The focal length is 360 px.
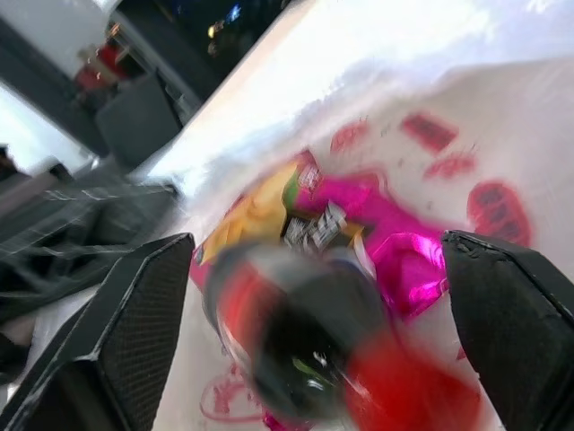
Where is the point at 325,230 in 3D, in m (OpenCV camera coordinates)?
(0.021, 0.007, 0.172)

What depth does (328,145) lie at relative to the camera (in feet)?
0.86

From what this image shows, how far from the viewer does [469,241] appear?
8.7 cm

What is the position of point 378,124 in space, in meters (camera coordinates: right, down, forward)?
(0.066, -0.063, 0.243)

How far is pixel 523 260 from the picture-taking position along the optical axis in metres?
0.07

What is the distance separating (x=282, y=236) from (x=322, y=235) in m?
0.03

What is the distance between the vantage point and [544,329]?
6.0 cm

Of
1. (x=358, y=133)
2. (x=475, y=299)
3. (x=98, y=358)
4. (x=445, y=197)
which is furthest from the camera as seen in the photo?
(x=358, y=133)

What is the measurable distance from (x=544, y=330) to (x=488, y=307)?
1.6cm

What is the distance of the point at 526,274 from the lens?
2.69 inches

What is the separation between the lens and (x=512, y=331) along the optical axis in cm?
6.8

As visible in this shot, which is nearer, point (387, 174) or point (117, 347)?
point (117, 347)

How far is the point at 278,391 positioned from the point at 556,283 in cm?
7.3

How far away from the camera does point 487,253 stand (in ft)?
0.25

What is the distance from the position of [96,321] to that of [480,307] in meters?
0.08

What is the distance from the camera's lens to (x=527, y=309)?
64mm

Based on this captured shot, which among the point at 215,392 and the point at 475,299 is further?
the point at 215,392

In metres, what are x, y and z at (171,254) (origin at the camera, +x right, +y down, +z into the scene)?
(-0.027, 0.009, 0.085)

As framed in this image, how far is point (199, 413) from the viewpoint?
0.637ft

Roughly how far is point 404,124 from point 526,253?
0.17 m

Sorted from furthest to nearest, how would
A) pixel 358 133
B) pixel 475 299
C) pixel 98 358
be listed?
pixel 358 133, pixel 475 299, pixel 98 358

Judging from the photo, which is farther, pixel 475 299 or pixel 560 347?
pixel 475 299

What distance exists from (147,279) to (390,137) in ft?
0.64
